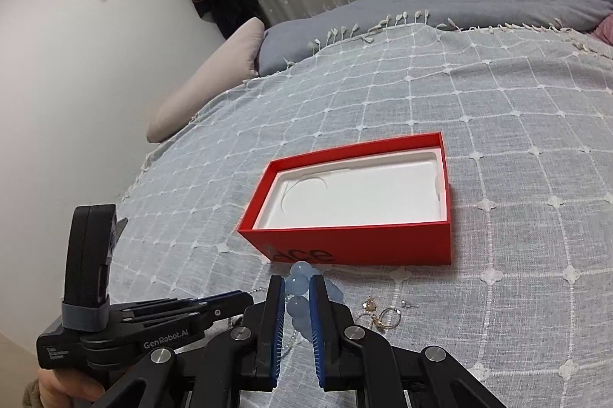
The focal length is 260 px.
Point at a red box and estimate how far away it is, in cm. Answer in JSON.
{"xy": [373, 184], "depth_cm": 21.8}
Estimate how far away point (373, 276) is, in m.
0.207
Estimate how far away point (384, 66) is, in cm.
45.8
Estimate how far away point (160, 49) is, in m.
1.472
